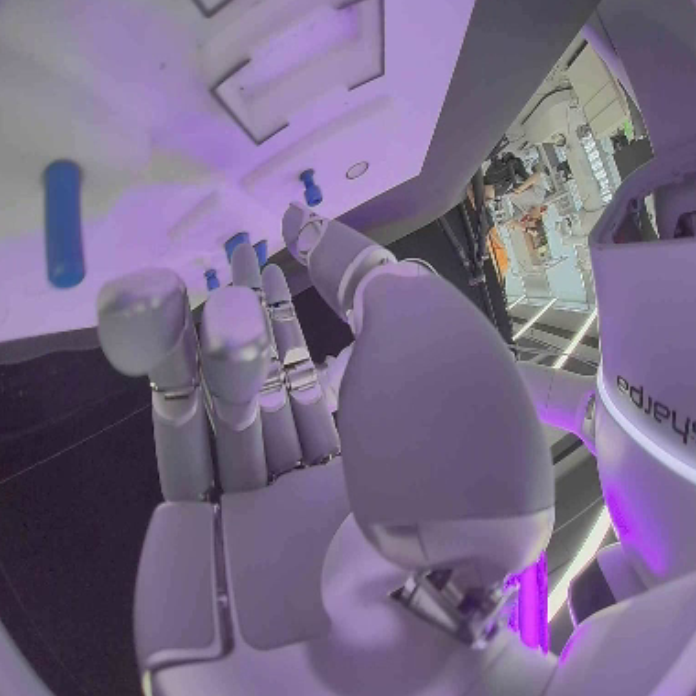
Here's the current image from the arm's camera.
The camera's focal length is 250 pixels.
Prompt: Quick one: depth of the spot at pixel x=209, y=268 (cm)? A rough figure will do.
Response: 23 centimetres or so.

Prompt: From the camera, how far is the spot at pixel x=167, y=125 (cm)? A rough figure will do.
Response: Around 7 centimetres.

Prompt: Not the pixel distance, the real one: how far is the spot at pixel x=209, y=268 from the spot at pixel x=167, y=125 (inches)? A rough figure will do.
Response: About 7 inches apart.

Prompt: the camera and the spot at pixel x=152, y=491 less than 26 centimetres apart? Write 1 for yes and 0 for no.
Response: 0

